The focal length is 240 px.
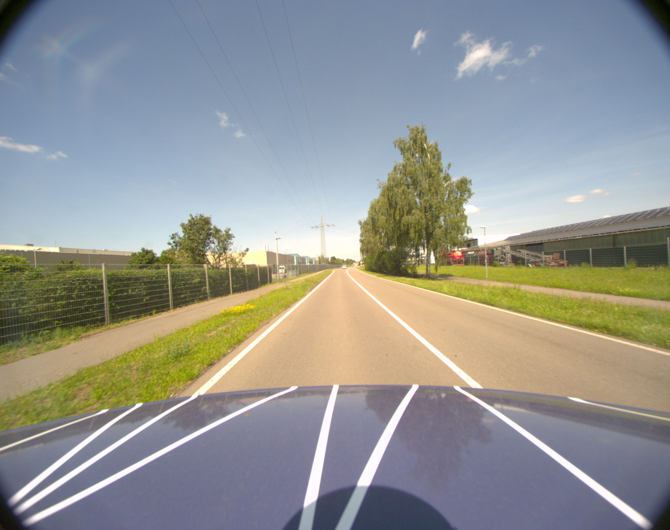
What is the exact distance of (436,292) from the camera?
1284cm

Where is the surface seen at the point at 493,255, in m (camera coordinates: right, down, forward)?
(24.32, -1.93, 36.30)

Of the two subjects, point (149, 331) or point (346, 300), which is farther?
point (346, 300)

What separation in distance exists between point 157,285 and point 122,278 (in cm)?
129

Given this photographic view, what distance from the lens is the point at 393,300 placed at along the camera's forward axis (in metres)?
10.8

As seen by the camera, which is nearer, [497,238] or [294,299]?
[294,299]

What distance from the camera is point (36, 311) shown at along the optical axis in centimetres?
619

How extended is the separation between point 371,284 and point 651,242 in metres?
24.8

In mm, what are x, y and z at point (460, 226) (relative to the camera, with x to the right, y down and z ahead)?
(10797, -3547, 20440)

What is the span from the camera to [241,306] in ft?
33.7

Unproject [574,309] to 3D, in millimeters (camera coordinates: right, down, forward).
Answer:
(6824, 1201, 6746)

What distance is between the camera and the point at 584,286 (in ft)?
48.3

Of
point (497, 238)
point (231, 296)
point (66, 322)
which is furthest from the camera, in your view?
point (497, 238)

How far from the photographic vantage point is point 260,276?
1998 cm

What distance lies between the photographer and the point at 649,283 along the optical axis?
13.9 m

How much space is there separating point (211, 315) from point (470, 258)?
47.4 metres

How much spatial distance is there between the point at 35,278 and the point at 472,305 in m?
14.1

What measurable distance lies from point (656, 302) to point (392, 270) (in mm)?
22553

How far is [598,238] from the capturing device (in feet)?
81.5

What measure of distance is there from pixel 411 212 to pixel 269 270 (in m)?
14.6

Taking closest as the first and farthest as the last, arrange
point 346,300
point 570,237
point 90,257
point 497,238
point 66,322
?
point 66,322 < point 346,300 < point 570,237 < point 497,238 < point 90,257

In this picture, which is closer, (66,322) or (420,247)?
(66,322)

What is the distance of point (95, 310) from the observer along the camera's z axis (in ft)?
24.6
